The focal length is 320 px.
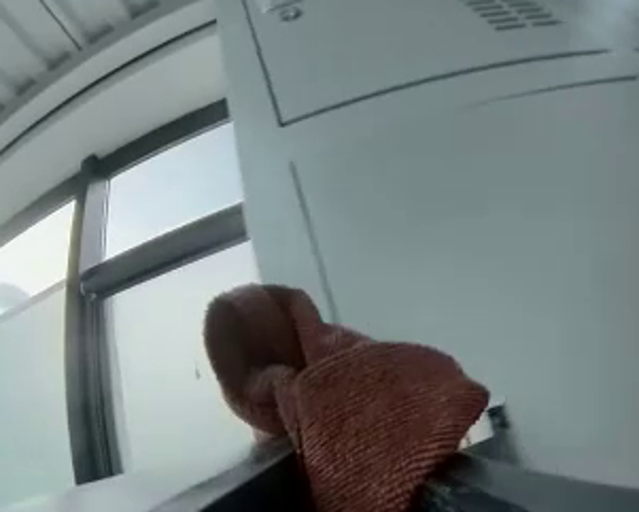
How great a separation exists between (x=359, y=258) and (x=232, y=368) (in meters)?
0.07

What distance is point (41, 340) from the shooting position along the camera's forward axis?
1.03 meters

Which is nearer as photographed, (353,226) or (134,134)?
(353,226)

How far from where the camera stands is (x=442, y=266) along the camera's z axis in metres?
0.14

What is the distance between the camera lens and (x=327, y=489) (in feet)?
0.22

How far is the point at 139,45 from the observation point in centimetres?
109.3

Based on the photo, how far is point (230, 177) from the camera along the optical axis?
1.18 m

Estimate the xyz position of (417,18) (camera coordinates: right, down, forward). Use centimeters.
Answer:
(7.6, -19.0, 22.0)

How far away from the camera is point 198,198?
45.99 inches

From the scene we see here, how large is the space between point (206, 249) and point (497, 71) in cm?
97.4

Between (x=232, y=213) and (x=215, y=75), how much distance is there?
698 millimetres

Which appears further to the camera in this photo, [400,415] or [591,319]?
[591,319]

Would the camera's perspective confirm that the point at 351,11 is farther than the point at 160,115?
No

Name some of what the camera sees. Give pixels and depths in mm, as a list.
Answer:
- cloth (353,436): 72 mm
- locker door (572,277): 122 mm

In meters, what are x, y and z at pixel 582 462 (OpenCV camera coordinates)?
(0.105, 0.080, 0.090)

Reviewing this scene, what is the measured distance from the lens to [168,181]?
1252 millimetres

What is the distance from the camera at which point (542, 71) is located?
0.579 ft

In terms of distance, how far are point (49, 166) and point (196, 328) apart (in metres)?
1.18
